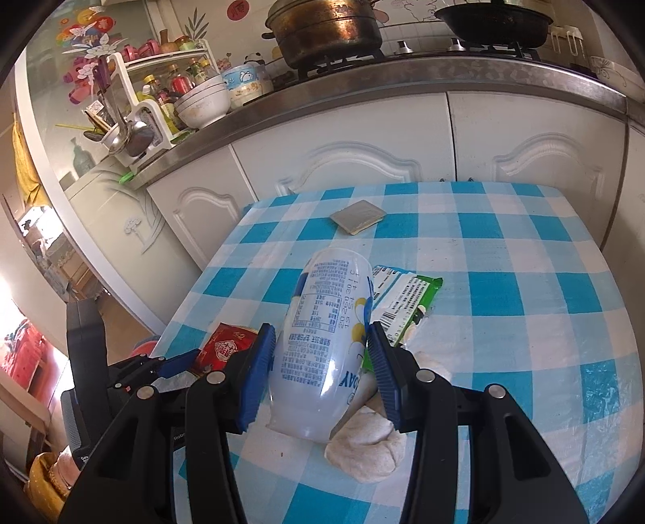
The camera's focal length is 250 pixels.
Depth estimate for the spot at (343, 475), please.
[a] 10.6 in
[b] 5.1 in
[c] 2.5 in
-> [b]
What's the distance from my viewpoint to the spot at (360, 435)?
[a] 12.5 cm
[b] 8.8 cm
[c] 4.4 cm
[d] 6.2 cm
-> [a]
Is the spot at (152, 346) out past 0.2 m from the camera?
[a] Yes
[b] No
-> [a]
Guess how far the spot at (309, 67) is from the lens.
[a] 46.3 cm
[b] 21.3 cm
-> [a]
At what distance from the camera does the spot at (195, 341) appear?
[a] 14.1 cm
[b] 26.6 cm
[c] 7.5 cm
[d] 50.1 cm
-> [b]
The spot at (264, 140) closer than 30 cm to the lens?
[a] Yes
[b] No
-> [b]
